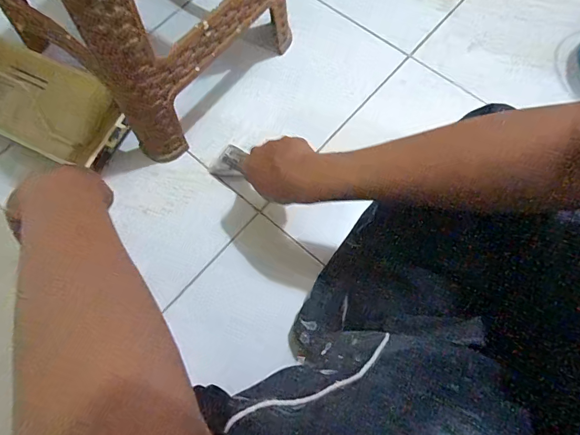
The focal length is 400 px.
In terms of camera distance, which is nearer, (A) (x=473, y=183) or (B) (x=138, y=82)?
(A) (x=473, y=183)

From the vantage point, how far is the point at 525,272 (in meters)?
0.346

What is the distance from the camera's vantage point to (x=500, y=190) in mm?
368

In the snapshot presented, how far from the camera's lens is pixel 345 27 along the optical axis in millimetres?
761

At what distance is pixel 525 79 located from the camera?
72.2 centimetres

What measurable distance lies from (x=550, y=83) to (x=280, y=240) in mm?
545

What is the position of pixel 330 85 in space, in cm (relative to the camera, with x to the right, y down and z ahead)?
(7.2, -24.0, 72.8)

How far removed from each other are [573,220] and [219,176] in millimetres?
466

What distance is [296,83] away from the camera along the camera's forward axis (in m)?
0.725

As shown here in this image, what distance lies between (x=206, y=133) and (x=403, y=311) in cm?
44.4

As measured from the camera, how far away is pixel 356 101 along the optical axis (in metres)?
0.715

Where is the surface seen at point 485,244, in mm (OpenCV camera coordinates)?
(176, 24, 371)

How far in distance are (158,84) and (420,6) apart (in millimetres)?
540

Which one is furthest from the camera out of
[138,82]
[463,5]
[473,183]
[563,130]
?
[463,5]

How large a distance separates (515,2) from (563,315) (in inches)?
27.90

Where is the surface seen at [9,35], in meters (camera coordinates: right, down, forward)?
(-0.492, -0.319, 0.667)

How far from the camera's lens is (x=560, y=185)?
1.112 feet

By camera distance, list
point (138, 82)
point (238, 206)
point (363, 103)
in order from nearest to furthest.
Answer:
point (138, 82), point (238, 206), point (363, 103)

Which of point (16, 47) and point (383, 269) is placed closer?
point (383, 269)

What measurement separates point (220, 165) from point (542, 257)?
1.492 ft

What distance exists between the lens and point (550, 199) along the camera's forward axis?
344 mm

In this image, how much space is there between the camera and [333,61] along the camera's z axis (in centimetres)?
74.1

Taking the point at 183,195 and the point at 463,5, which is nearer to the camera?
the point at 183,195
